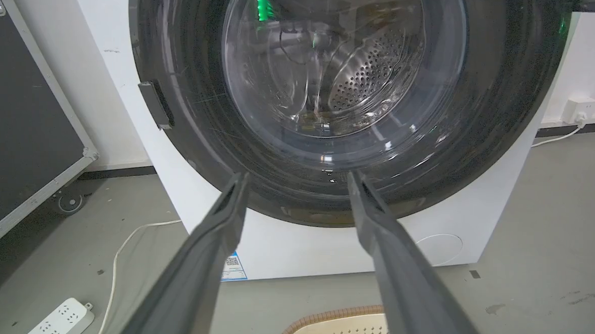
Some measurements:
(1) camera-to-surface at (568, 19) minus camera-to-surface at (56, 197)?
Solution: Estimated -67.8 cm.
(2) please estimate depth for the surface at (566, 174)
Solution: It's roughly 75.4 cm from the lens.
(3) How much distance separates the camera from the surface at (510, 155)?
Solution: Somewhere near 37.4 cm.
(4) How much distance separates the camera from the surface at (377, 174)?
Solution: Depth: 38.1 cm.
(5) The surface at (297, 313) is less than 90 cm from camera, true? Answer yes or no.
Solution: yes
